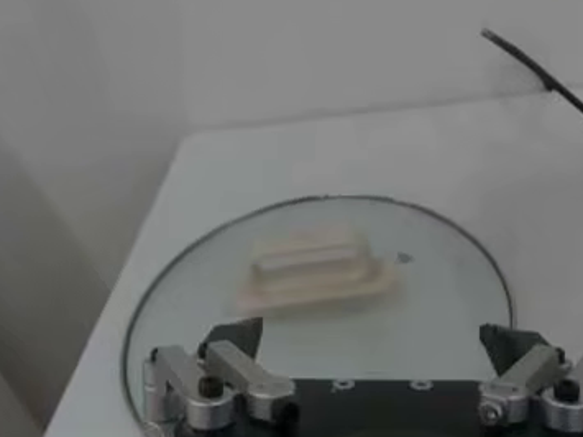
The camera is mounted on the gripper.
What is the distance between the camera and the point at column 365, row 115, in cm?

64.4 cm

So how far away from us is the lid at column 317, row 283 in this picture, in cm?

37.0 cm

What distance separates the point at column 559, row 237 from the camera, in cm?

41.7 cm

